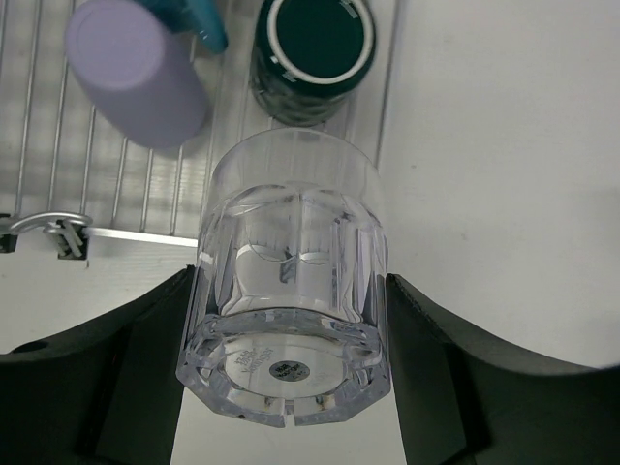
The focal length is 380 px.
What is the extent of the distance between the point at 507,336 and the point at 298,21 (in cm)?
40.0

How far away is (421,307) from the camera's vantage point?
0.106 meters

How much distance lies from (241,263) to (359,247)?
0.133 ft

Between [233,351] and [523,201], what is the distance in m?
0.422

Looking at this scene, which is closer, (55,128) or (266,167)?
(266,167)

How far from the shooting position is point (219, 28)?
26.3 centimetres

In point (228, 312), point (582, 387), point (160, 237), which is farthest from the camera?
point (160, 237)

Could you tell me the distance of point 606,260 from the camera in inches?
18.03

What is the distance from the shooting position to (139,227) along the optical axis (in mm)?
355

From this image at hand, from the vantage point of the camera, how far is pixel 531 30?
41.9cm

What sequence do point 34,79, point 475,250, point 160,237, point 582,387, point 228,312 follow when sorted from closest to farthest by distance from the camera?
point 582,387, point 228,312, point 160,237, point 34,79, point 475,250

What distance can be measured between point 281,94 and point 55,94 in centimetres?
21.9

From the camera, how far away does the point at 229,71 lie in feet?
1.186

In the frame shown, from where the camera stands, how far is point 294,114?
0.295 metres

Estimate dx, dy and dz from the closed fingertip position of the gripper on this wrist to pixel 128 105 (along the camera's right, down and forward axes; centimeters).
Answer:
(-10.0, -9.4, 7.3)

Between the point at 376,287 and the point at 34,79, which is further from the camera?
the point at 34,79

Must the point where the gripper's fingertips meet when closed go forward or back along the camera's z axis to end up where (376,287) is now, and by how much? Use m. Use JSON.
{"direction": "back", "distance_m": 0.019}

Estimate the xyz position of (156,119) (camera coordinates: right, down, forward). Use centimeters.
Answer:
(-10.1, -7.6, 25.0)

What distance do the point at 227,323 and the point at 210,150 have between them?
0.283 meters

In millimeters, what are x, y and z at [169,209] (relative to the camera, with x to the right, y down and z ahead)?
(-132, -24, 359)

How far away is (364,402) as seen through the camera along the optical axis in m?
0.129

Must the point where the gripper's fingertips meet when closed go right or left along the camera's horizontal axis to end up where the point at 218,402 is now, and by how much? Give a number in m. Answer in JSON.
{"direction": "left", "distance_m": 0.024}

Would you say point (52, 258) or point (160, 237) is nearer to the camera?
point (160, 237)

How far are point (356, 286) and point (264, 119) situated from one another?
0.286m

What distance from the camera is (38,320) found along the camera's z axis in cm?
34.3

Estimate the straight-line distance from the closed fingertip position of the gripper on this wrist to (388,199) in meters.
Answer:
0.272

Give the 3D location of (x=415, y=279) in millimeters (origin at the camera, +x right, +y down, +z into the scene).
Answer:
(116, 48, 411)
